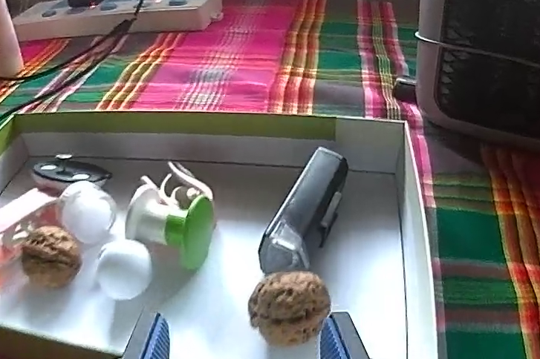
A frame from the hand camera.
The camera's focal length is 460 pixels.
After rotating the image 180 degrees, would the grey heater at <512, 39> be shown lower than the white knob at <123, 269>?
yes
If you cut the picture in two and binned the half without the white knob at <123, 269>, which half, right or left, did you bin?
right
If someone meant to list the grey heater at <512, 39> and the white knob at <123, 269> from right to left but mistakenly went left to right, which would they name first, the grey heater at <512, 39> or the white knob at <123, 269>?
the white knob
